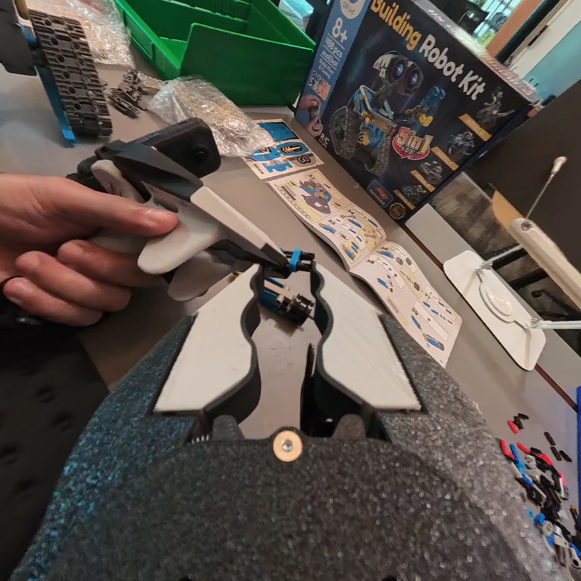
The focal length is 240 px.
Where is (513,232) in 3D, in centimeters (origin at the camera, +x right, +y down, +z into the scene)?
(32.9, -8.6, 35.9)

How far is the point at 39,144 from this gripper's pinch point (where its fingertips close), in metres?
0.311

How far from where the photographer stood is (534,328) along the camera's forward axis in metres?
0.455

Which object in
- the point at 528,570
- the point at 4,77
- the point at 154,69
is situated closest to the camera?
the point at 528,570

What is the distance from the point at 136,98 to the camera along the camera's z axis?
12.98 inches

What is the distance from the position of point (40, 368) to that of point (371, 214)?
0.470m

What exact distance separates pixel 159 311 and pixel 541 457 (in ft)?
1.642

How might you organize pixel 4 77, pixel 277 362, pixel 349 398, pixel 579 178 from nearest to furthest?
1. pixel 349 398
2. pixel 277 362
3. pixel 4 77
4. pixel 579 178

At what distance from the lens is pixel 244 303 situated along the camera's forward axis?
0.100 metres

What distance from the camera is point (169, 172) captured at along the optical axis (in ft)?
0.463

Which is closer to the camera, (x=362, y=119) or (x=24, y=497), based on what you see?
(x=24, y=497)

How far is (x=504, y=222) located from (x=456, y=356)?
0.699ft

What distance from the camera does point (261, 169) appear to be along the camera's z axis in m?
0.385

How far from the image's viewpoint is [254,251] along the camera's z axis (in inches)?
5.59

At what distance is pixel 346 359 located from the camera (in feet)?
0.249

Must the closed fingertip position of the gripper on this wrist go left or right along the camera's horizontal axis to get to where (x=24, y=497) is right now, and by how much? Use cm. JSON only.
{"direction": "left", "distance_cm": 14.0}

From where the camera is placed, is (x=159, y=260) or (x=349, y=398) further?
(x=159, y=260)

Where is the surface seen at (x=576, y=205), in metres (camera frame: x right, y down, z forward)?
(0.373, -0.111, 0.318)

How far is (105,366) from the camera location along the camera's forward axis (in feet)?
0.612

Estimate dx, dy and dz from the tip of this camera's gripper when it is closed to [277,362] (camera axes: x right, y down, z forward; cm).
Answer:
(-1.3, 8.7, 9.2)

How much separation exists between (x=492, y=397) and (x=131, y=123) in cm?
61.9

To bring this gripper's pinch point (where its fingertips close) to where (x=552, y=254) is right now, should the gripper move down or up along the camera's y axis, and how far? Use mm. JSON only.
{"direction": "up", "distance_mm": 33}

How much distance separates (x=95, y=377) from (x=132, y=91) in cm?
37.4

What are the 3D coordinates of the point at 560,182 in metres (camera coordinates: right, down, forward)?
(0.360, -0.143, 0.325)

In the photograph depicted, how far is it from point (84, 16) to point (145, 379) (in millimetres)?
540

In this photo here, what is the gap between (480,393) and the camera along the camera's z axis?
0.340 meters

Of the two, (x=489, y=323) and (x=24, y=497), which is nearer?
(x=24, y=497)
